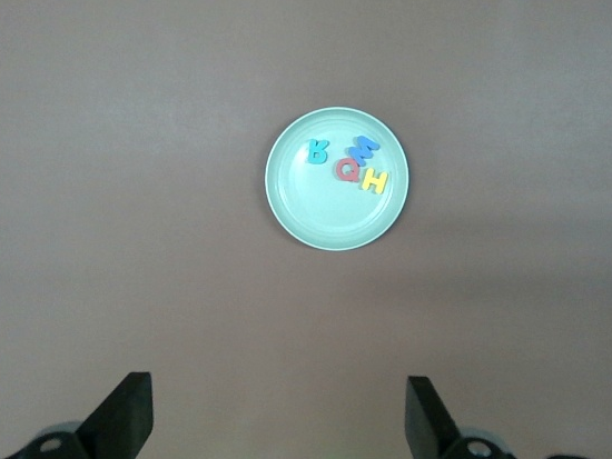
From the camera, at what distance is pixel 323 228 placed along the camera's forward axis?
63.2 cm

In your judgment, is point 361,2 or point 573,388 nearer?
point 361,2

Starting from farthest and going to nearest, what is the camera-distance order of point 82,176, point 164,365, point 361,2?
point 164,365 > point 82,176 > point 361,2

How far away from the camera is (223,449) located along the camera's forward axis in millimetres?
706

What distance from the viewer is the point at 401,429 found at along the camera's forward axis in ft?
2.266

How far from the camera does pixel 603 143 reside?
61.3 centimetres

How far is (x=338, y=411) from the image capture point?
689mm

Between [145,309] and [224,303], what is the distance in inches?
4.93

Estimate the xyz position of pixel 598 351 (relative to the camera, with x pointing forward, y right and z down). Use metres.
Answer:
(0.662, 0.455, 0.191)

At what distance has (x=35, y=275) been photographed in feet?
2.186

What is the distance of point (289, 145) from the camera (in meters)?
0.611

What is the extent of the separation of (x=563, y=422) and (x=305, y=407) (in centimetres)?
41.6

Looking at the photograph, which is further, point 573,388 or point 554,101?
point 573,388

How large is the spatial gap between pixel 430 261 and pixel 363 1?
0.381 metres

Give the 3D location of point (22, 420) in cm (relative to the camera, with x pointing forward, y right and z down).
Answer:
(70.7, -47.0, 31.8)

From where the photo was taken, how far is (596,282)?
0.645 metres

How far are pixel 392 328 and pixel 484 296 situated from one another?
5.83 inches

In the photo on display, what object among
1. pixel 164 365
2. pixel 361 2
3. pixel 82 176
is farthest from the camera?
pixel 164 365

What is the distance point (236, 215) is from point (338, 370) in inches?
11.48

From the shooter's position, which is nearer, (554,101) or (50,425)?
(554,101)

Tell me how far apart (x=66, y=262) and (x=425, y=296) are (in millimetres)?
554

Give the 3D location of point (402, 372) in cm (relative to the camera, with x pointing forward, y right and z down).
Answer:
(67.5, 15.2, 22.6)

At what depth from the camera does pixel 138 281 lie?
664 mm
